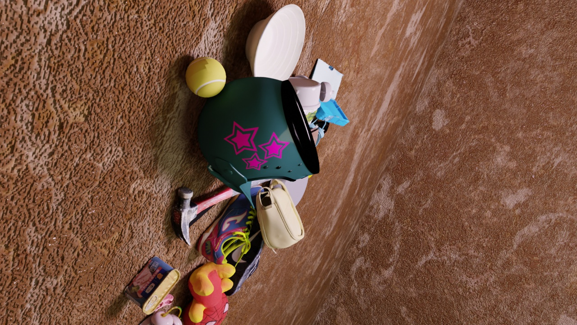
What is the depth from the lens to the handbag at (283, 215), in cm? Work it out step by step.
Edge pixels: (271, 179), (297, 242)
True size across the line of sight ~ 18.0 cm
Size in pixels = sqrt((297 - 271)**2 + (242 - 179)**2) = 68 px
Focal length ~ 410 px
Depth = focal length * true size / size in pixels = 410 * 18.0 / 68 = 108.5 cm
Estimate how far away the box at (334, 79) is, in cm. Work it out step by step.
Edge pixels: (323, 61), (332, 123)
True size across the line of sight ~ 18.6 cm
Size in pixels = sqrt((332 - 323)**2 + (123 - 61)**2) = 63 px
Depth = focal length * true size / size in pixels = 410 * 18.6 / 63 = 121.0 cm
